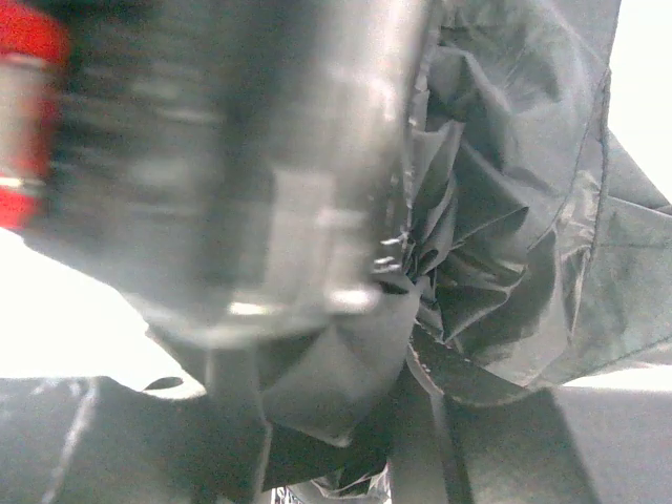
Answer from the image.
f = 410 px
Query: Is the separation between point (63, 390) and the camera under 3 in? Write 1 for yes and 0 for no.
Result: 1
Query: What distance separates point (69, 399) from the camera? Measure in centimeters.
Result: 3.7 cm.
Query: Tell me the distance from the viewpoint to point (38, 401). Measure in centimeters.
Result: 3.7 cm.
